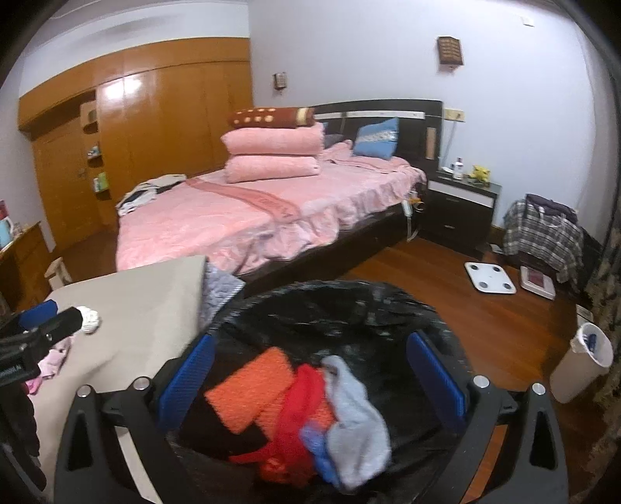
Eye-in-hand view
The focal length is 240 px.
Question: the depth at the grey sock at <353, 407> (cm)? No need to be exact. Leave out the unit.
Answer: 27

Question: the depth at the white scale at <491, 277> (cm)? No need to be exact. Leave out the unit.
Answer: 110

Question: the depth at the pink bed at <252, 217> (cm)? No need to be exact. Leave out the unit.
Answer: 86

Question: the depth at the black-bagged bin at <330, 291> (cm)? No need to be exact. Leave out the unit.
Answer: 34

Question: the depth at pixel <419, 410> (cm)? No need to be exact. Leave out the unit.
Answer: 22

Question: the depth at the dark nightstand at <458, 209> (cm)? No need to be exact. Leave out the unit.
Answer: 128

